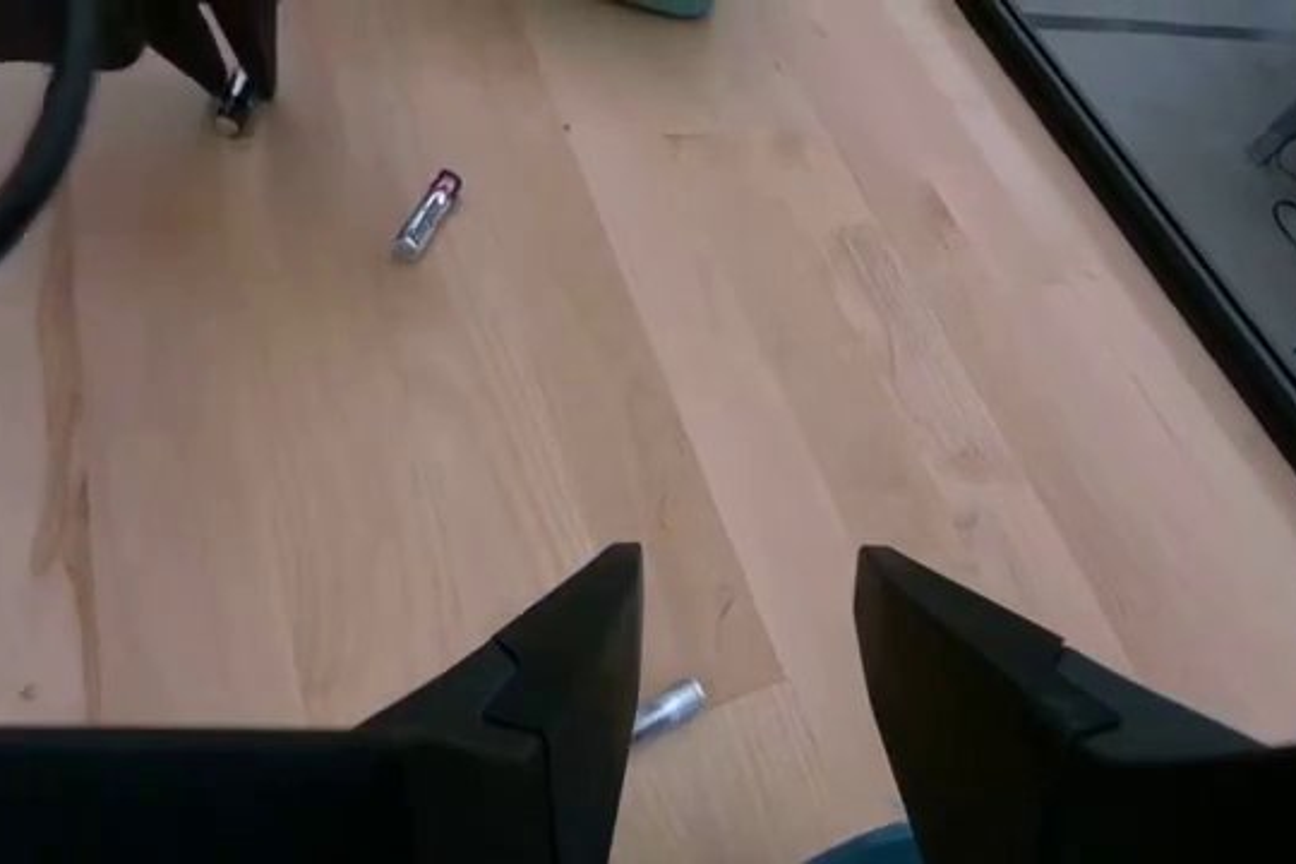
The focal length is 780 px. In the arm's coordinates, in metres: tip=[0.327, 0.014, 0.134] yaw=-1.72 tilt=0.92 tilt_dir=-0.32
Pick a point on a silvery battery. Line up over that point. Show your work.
Silvery battery: pixel (666, 706)
Going straight down, the gripper lands at: (612, 745)
Offset right in the picture ≈ 0.015 m
Offset up in the picture ≈ 0.011 m
Picture right, in the arm's axes = (cos(yaw), sin(yaw)) = (cos(-1.72), sin(-1.72)) = (-0.149, -0.989)
Picture up, in the arm's axes = (-sin(yaw), cos(yaw)) = (0.989, -0.149)
Move = offset right × picture right + offset up × picture up = 0.015 × (-0.149, -0.989) + 0.011 × (0.989, -0.149) = (0.009, -0.016) m
Goal = tip + move = (0.327, 0.014) + (0.009, -0.016) = (0.336, -0.002) m
Distance to move = √(0.009² + (-0.016)²) = 0.018 m
Already lined up (within 0.02 m)? 0.018 < 0.02, so yes
